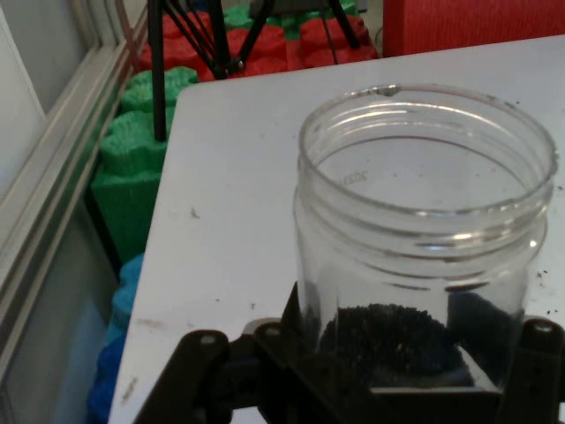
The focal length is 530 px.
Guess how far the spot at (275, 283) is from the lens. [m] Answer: 0.402 metres
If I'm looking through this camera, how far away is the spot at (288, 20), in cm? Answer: 106.6 centimetres
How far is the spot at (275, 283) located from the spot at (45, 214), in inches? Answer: 11.2 inches
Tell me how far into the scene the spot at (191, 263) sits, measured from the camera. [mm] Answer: 431 millimetres
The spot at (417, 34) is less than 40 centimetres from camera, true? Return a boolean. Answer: false
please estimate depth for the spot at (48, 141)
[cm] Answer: 65.0 centimetres
